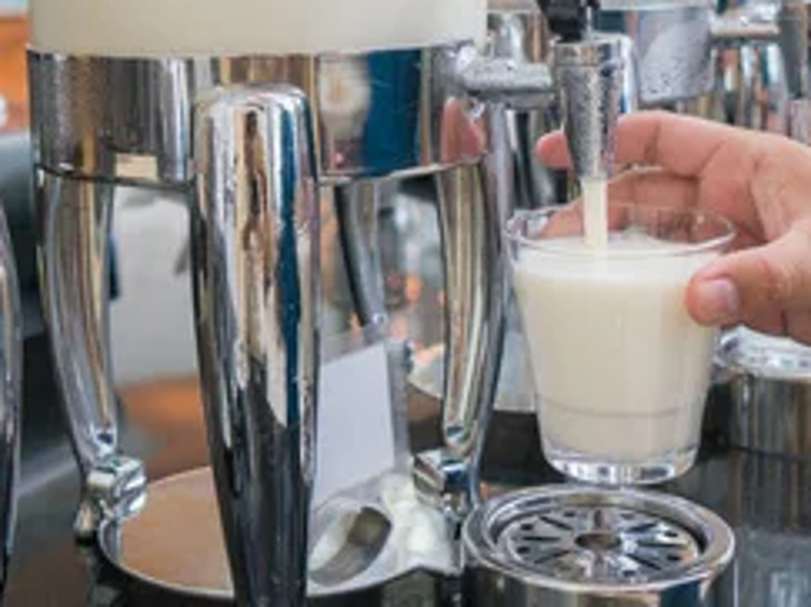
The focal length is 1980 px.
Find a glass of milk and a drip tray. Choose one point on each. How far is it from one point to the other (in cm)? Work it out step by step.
Glass of milk: pixel (615, 338), depth ~ 71.2 cm
Drip tray: pixel (599, 595), depth ~ 65.3 cm
Gap across the image ~ 7.9 cm
Depth gap = 71.2 - 65.3 = 5.9 cm
Straight-line distance = sqrt(gap across the image**2 + depth gap**2) = sqrt(7.9**2 + 5.9**2) = 9.9 cm
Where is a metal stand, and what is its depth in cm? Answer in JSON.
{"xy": [251, 295], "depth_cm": 63.8}
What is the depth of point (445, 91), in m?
0.702
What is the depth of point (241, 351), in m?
0.642
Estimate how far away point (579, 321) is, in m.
0.719
